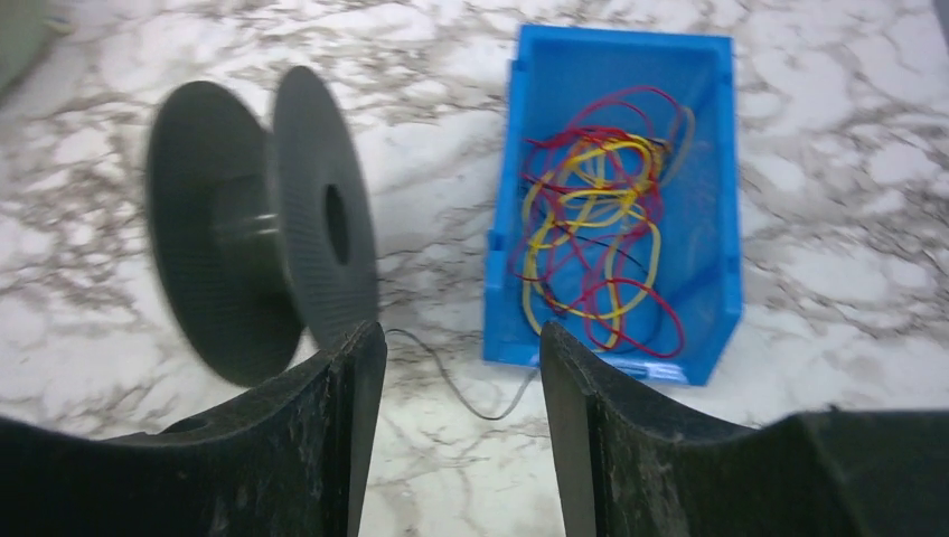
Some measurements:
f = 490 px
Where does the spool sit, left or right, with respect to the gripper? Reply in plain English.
With the gripper as reference, the spool sits to the left.
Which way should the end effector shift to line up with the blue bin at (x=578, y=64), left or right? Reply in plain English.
Relative to the gripper, the blue bin is on the right.
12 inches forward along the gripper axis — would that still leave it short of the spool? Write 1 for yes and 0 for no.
0
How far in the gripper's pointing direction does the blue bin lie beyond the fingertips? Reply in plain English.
Only counting the approach direction, the blue bin is forward of the fingertip plane by 10.7 inches.
